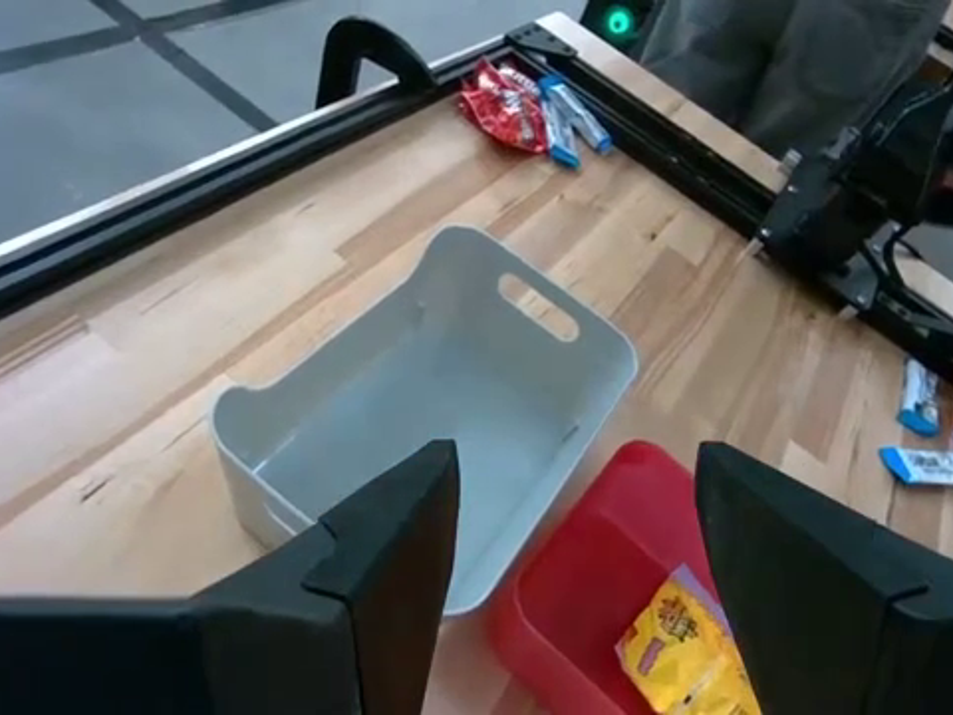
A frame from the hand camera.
Gust hitting the yellow candy packet at (678, 652) on its centre-facing side: would it move left or right in the photo?
A) left
B) right
Answer: B
Which of the image's two halves, left or right, should you print if you want the yellow candy packet at (678, 652) out of the print?
A) right
B) left
Answer: B
If a depth map placed the yellow candy packet at (678, 652) at the distance where the red candy packet at (497, 102) really is, would the mapped distance for the yellow candy packet at (678, 652) be too high or too low?
A) too low
B) too high
Answer: B
